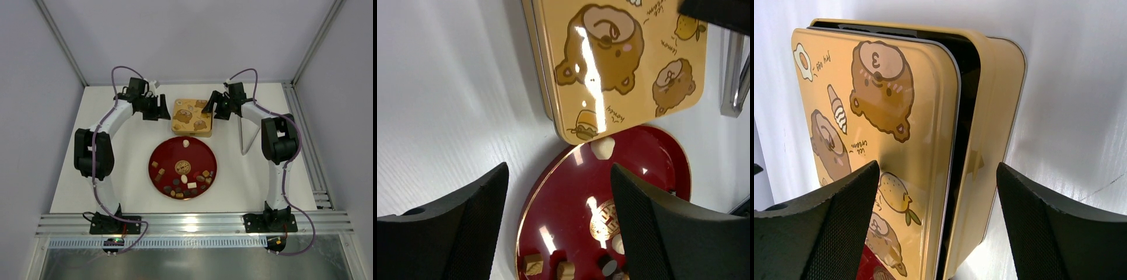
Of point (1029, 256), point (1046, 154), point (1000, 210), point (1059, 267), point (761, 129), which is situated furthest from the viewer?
point (761, 129)

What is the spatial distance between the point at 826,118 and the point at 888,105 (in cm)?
8.6

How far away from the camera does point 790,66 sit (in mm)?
368

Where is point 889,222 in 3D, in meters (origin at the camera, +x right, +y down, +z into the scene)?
(-0.036, 0.057, 0.157)

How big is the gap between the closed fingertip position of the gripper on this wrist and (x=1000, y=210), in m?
0.072

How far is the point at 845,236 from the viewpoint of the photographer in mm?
96

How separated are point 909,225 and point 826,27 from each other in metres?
0.149

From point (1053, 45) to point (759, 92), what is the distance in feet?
2.020

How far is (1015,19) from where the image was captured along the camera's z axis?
14.1 centimetres

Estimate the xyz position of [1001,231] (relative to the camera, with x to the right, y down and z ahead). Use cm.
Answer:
(4.9, 7.5, 18.5)

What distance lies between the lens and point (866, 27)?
15.0 cm

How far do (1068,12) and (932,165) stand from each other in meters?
0.112

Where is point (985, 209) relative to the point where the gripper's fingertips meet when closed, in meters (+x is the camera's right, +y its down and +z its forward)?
(0.037, 0.035, 0.025)

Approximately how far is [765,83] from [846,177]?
0.499 meters

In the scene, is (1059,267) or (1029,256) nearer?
(1059,267)

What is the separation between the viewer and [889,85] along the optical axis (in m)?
0.119

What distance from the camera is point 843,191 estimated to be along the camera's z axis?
9.4 centimetres

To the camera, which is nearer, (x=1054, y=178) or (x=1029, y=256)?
(x=1029, y=256)

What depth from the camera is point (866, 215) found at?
122 millimetres

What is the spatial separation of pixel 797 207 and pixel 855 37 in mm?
98

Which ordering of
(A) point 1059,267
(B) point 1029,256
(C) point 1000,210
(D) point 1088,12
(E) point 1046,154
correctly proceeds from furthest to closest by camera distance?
(C) point 1000,210 > (E) point 1046,154 > (D) point 1088,12 > (B) point 1029,256 > (A) point 1059,267

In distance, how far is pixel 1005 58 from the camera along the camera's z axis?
0.120 meters

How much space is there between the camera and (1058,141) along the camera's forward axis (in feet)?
0.467

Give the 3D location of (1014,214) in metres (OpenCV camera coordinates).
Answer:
(0.036, 0.037, 0.112)

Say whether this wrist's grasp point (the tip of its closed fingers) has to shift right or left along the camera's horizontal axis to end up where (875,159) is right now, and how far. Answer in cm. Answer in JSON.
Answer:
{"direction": "left", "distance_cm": 4.1}

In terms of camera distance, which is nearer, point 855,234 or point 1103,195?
point 855,234

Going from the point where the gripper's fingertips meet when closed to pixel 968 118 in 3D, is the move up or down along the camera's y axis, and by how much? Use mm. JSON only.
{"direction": "up", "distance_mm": 28}
